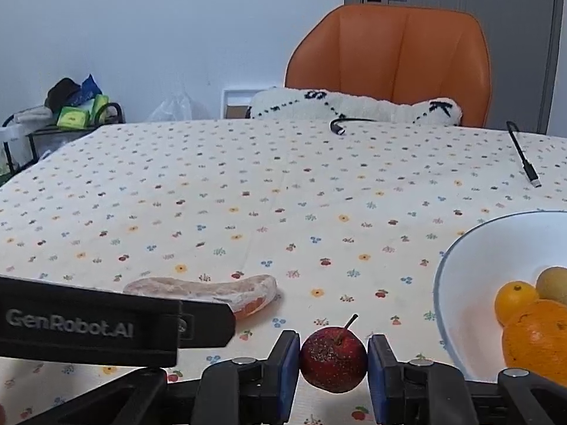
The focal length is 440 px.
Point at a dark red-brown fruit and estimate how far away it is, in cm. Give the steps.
Location: (332, 352)
Opposite edges: (333, 326), (333, 392)
Apparent span = 392 - 326 = 66 px
Real span ≈ 2.0 cm
Distance from the camera = focal length · real span / apparent span = 440 · 2.0 / 66 = 13.3 cm
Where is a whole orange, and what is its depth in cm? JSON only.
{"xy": [544, 338], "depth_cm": 16.7}
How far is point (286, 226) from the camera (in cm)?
32.1
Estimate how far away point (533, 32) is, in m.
1.537
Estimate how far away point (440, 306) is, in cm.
18.4
